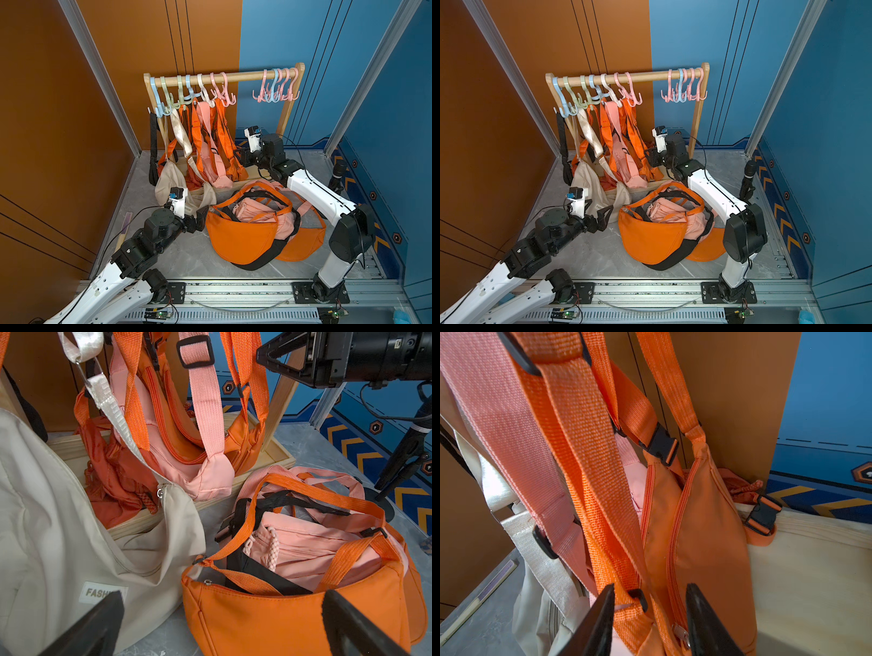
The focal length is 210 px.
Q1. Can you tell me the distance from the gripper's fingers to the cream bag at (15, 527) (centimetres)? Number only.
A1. 29.3

